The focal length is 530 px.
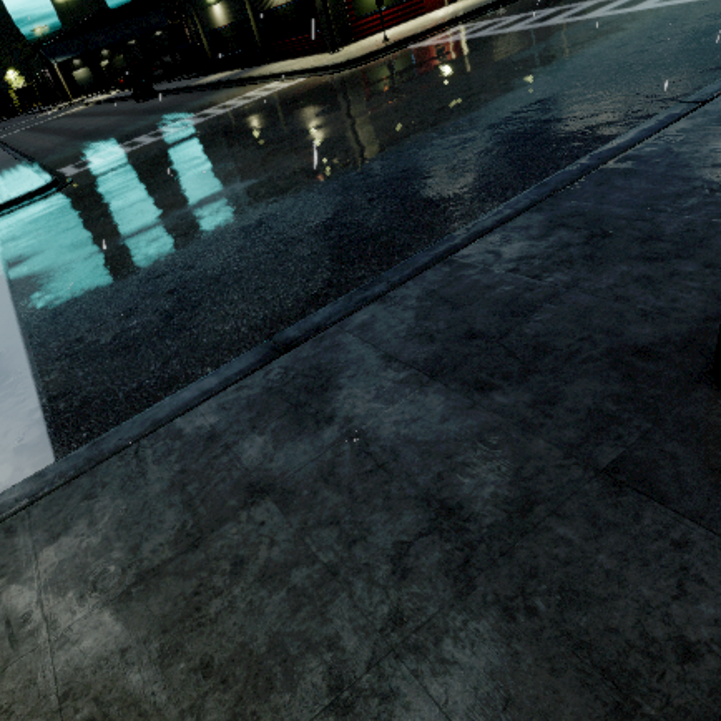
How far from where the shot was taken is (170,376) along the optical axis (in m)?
5.14

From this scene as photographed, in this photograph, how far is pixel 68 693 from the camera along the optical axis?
95.0 inches

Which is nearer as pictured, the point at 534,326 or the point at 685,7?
the point at 534,326

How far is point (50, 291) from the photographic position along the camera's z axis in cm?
826

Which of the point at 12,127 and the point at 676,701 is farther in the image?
the point at 12,127

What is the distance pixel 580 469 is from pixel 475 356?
1187 millimetres

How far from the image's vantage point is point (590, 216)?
5112 mm

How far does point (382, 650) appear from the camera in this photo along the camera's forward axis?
2287 mm

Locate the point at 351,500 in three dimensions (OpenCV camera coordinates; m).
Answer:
(-0.06, 0.80, 3.00)

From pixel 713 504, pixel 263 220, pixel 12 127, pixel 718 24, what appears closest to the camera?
pixel 713 504

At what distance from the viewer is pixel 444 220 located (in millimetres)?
6582

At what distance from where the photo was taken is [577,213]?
5.24m

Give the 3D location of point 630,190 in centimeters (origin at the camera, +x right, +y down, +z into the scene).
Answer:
(255, -163, 536)

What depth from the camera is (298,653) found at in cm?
235

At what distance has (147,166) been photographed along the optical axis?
1530cm

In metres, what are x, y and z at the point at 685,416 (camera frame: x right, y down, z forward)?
(1.71, 0.30, 2.97)

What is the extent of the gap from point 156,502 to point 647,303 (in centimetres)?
358

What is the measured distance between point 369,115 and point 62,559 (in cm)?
1206

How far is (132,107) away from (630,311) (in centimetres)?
4191

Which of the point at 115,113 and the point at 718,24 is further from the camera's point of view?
the point at 115,113

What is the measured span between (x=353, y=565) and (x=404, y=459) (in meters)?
0.74

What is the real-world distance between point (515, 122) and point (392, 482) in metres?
8.02

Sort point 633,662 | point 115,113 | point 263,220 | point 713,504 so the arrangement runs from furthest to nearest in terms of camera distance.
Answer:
point 115,113 > point 263,220 > point 713,504 > point 633,662
